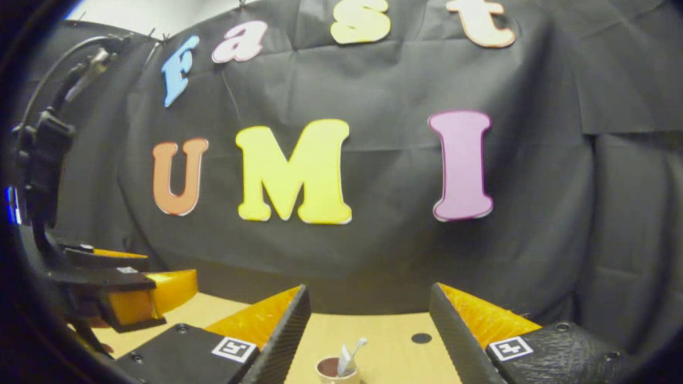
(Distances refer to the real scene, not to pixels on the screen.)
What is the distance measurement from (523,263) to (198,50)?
1.43 metres

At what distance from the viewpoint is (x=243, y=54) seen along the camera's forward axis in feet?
2.30

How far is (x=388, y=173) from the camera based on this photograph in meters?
0.61

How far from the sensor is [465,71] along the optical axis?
57.4 cm

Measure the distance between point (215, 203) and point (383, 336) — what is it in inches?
25.35

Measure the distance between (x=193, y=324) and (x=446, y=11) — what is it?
1.39 m

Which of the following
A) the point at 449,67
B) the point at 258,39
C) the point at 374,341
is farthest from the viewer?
the point at 258,39

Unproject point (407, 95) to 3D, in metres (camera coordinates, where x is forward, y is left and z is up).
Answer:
(0.611, -0.176, 0.300)

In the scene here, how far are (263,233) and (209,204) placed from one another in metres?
0.21

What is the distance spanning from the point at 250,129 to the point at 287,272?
0.49 meters

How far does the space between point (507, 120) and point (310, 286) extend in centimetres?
76.0

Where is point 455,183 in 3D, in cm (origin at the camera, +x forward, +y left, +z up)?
(55.7, -27.7, 2.3)

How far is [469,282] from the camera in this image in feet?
1.90

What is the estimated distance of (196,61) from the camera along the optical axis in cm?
71.7

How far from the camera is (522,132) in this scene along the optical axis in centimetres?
52.0

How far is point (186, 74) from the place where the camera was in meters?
0.72

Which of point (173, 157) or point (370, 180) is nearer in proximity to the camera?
point (370, 180)

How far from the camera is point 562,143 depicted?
0.48 metres

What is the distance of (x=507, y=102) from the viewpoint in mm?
527

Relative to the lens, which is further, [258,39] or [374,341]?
[258,39]

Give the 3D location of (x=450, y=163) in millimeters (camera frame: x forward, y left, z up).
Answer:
(557, -265, 77)

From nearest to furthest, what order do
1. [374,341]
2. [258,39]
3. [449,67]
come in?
[374,341], [449,67], [258,39]

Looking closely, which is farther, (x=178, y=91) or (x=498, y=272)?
(x=178, y=91)
